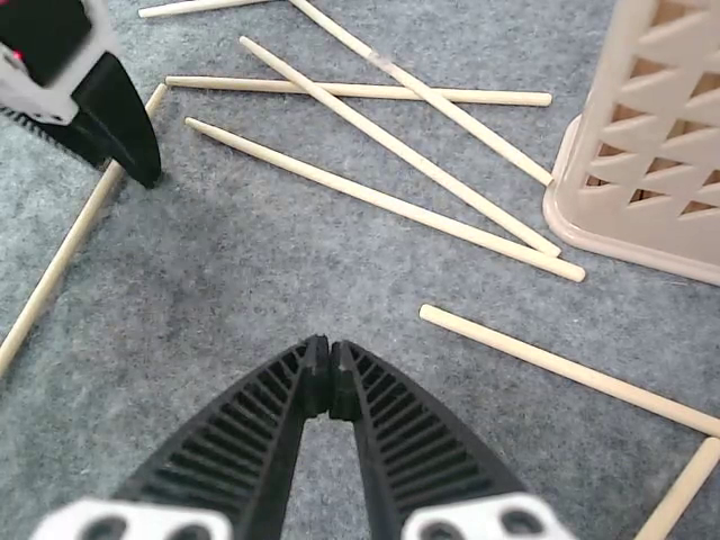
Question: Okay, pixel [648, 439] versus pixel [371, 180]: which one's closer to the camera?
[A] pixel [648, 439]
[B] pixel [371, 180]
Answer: A

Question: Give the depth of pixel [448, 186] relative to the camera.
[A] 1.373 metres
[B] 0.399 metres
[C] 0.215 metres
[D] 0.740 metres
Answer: C

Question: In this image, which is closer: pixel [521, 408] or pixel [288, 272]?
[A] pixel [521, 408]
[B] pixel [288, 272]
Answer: A

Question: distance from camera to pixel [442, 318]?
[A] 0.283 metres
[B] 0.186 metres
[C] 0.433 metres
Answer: B

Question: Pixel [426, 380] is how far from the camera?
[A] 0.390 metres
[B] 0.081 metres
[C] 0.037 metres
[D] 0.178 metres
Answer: D

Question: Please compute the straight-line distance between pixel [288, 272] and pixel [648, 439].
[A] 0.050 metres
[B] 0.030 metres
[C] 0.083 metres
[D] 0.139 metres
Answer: D

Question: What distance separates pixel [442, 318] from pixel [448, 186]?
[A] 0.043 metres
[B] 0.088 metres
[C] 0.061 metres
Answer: C

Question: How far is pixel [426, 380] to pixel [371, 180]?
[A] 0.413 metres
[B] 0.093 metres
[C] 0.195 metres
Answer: B

